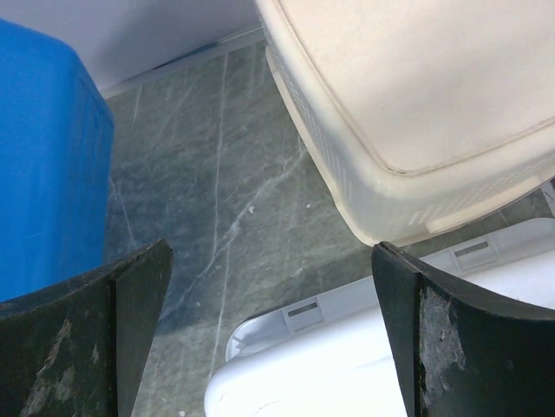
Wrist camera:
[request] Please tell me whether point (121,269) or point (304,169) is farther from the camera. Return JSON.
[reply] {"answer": "point (304,169)"}
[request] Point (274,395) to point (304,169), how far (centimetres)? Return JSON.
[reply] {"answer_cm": 27.6}
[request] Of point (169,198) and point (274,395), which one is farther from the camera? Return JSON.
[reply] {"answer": "point (169,198)"}
